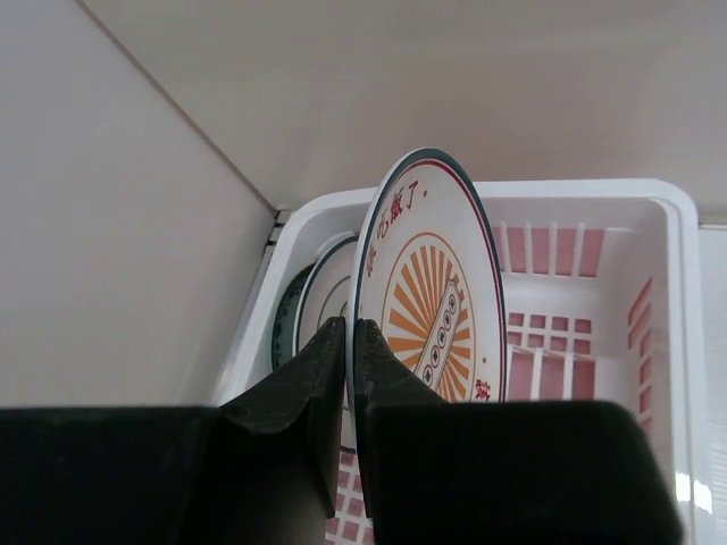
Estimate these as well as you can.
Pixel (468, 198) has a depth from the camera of 23.8 centimeters.
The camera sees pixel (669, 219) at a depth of 28.9 centimeters.
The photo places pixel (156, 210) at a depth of 48.5 centimeters.
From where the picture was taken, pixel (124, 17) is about 39.2 centimeters away.
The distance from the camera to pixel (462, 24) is 31.3 centimeters.
